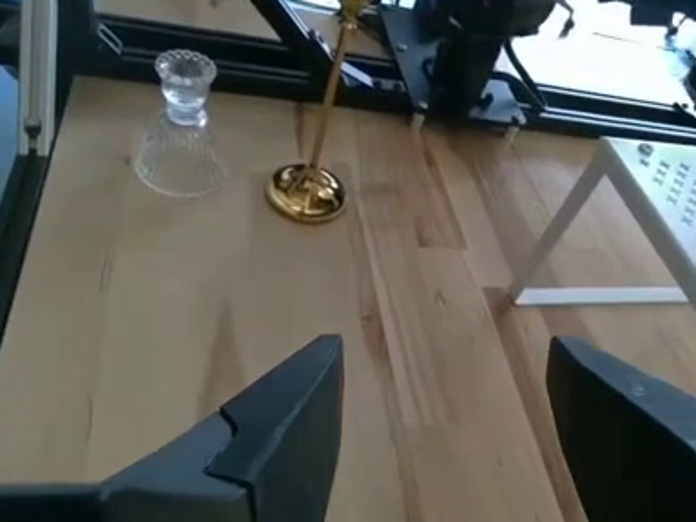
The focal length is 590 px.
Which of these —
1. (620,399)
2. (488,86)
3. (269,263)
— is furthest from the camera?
(488,86)

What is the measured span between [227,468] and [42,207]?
410 millimetres

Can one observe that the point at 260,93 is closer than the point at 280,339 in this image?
No

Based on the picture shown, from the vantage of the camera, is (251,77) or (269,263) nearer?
(269,263)

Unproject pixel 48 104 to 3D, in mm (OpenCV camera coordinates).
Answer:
(-221, -116, 451)

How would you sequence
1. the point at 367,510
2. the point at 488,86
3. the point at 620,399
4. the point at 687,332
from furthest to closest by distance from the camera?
1. the point at 488,86
2. the point at 687,332
3. the point at 367,510
4. the point at 620,399

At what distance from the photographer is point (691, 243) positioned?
294 mm

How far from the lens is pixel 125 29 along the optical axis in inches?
21.45

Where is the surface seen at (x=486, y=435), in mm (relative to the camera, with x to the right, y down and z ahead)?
(90, 113, 371)

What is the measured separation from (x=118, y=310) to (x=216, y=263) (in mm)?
71

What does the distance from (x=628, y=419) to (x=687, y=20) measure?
1.163 feet

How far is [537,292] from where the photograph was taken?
0.465m

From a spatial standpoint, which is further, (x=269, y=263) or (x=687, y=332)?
(x=687, y=332)

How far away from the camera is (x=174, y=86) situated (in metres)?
0.401

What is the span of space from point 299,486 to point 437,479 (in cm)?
29.5

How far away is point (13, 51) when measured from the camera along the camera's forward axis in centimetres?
49.6

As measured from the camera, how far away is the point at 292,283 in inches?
16.52

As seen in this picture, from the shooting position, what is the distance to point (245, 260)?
0.425 metres

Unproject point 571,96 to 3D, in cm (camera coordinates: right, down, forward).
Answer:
(26.8, -19.6, 67.7)

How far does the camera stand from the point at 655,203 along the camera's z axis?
0.311 m

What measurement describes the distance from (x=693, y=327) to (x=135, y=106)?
51.4cm

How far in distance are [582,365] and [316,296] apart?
0.335m

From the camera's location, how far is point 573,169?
1.979ft
